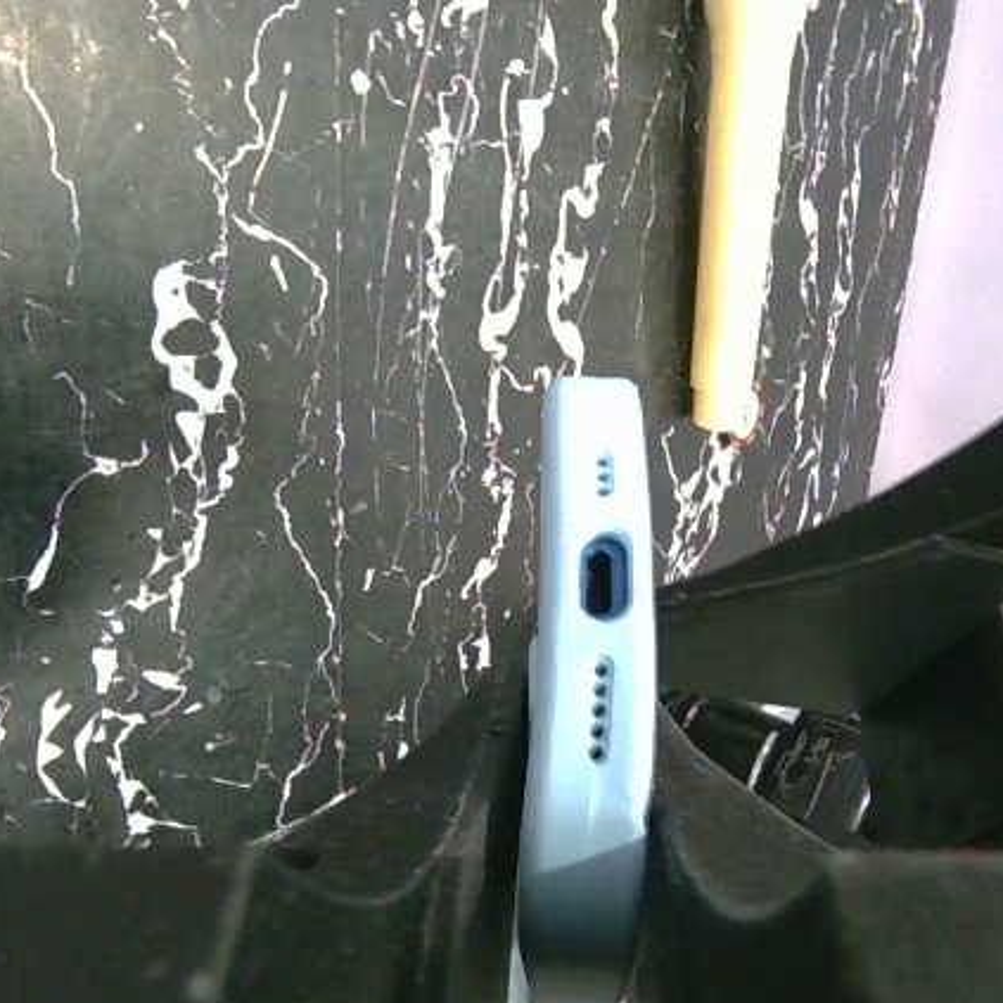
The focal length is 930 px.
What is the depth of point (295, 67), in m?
0.266
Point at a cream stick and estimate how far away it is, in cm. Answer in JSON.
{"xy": [724, 392], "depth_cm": 46.7}
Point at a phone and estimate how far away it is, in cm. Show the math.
Position in the image: (591, 669)
Endpoints: (530, 697), (655, 704)
Span in pixels = sqrt((655 - 530)^2 + (704 - 697)^2) = 125 px
Real span ≈ 1.3 cm
Depth = focal length * real span / span in pixels = 930 * 1.3 / 125 = 9.7 cm
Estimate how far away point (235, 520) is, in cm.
29.3
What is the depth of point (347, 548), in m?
0.333
